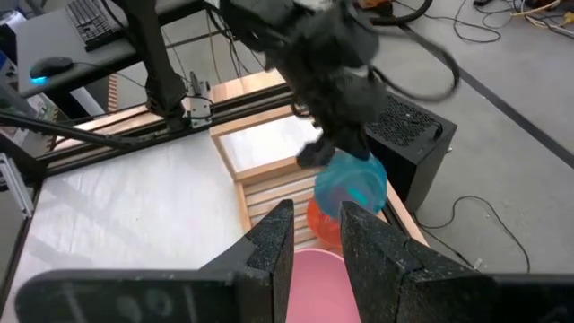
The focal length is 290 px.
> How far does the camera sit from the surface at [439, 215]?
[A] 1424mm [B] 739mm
A
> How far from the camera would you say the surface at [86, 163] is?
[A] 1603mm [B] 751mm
B
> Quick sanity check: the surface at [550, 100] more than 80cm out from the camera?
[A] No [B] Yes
B
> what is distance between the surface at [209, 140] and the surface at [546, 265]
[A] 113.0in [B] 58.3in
B
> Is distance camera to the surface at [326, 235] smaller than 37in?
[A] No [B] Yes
B
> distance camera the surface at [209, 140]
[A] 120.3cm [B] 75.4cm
B
